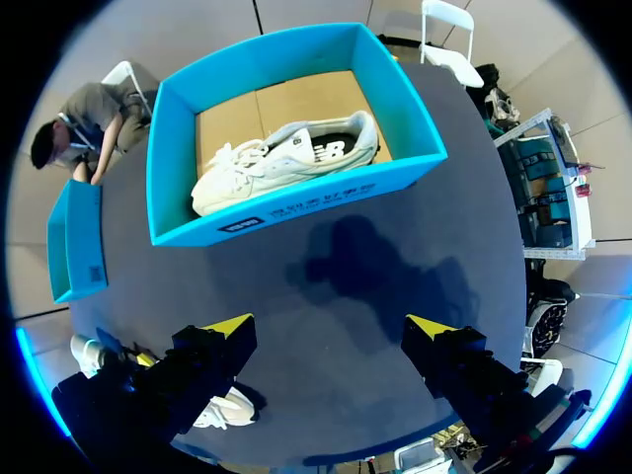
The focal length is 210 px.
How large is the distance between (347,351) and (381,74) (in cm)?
47.2

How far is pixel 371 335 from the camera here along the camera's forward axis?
1.095ft

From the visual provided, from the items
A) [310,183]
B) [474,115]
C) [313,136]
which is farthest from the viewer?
[474,115]

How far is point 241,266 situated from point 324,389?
27.9cm

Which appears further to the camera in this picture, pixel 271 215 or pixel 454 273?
pixel 454 273

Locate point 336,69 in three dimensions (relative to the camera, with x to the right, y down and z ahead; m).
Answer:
(0.014, -0.368, 0.328)

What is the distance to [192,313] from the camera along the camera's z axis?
0.320 metres

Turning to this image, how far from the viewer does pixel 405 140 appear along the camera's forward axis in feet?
0.890

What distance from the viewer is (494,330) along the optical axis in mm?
346

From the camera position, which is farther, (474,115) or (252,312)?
(474,115)

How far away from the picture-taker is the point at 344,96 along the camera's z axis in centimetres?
33.5

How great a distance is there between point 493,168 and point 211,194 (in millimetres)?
569

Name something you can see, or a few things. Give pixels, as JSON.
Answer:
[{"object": "shoebox", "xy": [296, 212]}]

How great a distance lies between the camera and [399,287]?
0.337 m

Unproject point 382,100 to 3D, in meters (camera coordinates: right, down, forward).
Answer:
(0.089, -0.241, 0.283)

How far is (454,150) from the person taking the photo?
1.145 ft

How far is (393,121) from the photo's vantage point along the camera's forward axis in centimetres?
28.0

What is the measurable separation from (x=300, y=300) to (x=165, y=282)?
0.286 meters
